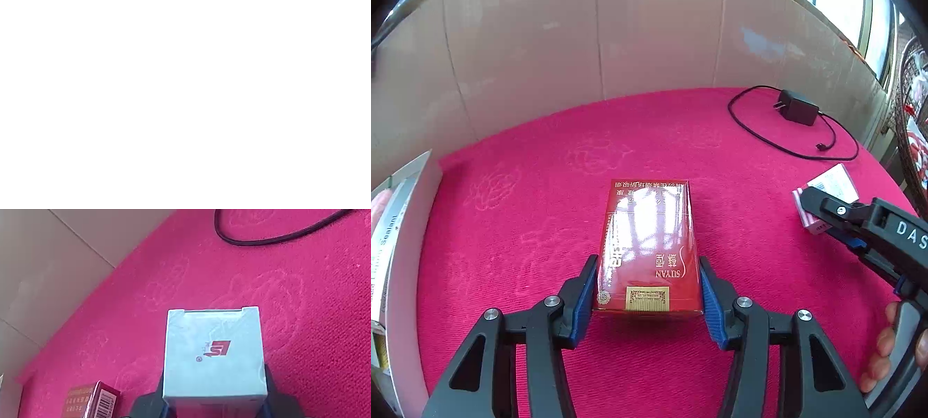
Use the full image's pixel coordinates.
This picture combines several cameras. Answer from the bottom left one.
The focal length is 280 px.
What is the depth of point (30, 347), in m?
0.389
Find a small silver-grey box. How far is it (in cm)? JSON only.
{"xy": [215, 359], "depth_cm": 8.9}
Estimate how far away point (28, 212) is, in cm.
28.4
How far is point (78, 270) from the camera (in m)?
0.347
